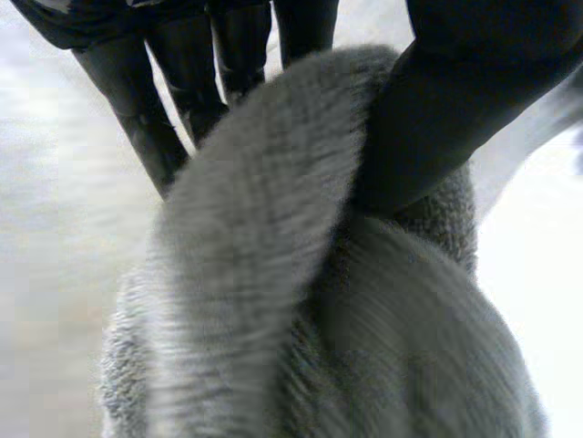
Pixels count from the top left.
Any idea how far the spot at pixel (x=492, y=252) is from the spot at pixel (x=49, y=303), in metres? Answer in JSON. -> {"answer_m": 0.702}
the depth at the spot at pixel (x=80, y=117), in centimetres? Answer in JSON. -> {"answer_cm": 58.5}
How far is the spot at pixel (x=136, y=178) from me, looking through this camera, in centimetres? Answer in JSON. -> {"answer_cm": 57.9}
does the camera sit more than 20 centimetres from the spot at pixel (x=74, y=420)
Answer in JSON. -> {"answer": true}
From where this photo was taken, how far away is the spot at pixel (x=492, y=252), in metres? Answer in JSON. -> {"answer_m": 0.615}
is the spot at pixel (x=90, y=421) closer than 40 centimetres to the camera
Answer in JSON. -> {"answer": false}
